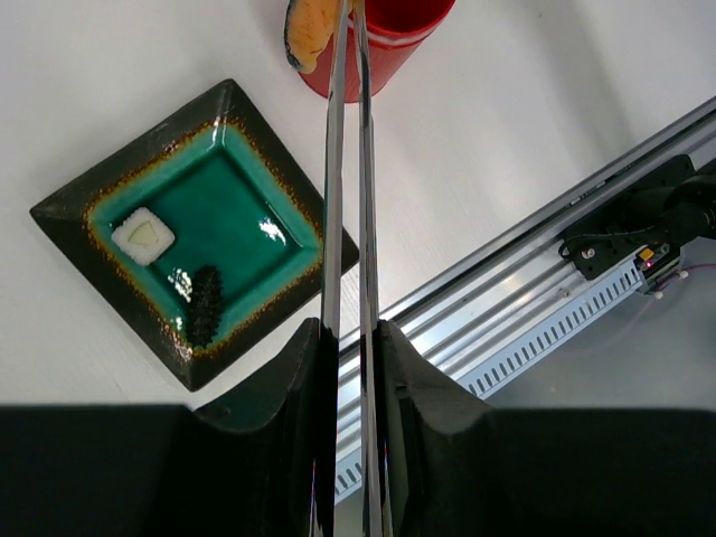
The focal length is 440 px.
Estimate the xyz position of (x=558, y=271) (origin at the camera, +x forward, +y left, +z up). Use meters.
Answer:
(0.509, -0.233, 0.002)

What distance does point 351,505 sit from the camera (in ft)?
1.54

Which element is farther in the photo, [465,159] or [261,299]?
[465,159]

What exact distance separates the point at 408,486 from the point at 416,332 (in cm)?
41.7

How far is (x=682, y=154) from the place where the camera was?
0.53 meters

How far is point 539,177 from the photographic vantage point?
1.620 ft

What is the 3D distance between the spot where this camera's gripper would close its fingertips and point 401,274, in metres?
0.32

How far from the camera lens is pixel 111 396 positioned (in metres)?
0.40

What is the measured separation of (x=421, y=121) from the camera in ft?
1.49

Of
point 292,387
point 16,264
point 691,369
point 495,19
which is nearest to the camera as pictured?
point 292,387

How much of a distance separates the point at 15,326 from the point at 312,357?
401 mm

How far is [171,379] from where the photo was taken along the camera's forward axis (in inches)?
16.34

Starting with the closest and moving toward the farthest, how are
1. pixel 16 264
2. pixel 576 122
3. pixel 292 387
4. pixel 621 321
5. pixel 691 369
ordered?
pixel 292 387 < pixel 16 264 < pixel 576 122 < pixel 621 321 < pixel 691 369

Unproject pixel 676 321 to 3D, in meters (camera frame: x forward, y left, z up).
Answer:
(0.561, -0.412, -0.064)

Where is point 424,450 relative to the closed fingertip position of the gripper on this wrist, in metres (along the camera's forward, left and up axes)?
(-0.098, -0.010, -0.002)

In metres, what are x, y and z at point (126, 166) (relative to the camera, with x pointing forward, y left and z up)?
(0.371, 0.200, 0.091)

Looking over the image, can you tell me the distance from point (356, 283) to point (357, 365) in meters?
0.09

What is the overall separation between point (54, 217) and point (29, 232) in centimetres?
4.0

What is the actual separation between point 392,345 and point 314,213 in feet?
1.04

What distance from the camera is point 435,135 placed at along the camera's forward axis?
0.46 m

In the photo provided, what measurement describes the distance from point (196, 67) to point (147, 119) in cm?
6.5

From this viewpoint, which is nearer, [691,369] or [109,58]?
[109,58]

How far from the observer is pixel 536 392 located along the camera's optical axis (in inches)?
20.25

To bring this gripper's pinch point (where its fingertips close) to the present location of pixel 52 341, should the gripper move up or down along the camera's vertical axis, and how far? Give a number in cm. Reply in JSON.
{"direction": "down", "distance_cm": 4.3}

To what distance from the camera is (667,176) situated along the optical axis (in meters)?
0.53

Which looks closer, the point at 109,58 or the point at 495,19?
the point at 109,58

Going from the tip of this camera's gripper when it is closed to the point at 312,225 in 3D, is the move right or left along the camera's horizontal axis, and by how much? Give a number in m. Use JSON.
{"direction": "left", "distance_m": 0.043}
